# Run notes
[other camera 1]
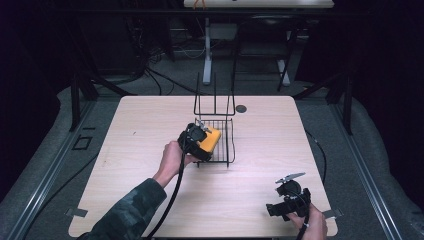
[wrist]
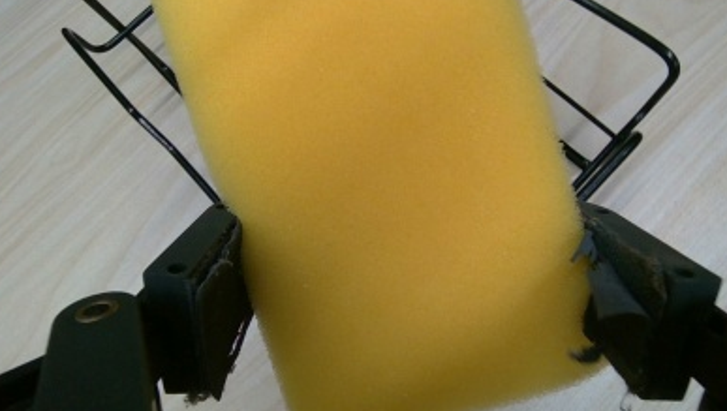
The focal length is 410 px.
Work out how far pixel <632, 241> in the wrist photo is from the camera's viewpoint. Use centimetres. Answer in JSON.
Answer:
{"estimate_cm": 8}
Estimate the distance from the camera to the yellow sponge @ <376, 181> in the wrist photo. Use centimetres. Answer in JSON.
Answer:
{"estimate_cm": 8}
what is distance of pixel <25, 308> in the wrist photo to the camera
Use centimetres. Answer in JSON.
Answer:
{"estimate_cm": 20}
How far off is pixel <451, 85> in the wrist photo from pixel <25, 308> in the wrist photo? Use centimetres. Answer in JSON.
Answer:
{"estimate_cm": 24}
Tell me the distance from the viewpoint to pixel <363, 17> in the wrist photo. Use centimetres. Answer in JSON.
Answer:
{"estimate_cm": 8}
